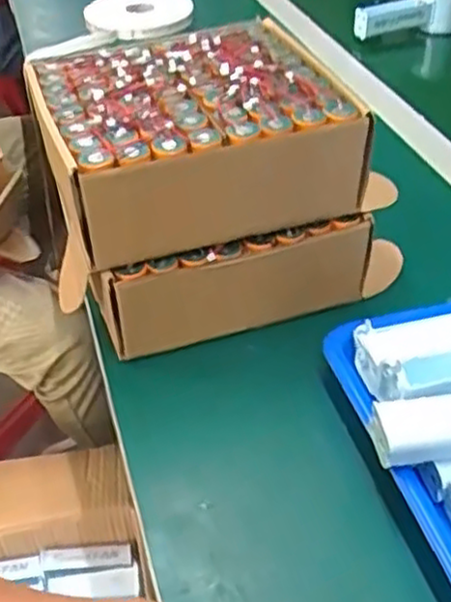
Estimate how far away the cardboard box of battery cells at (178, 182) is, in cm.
50.3
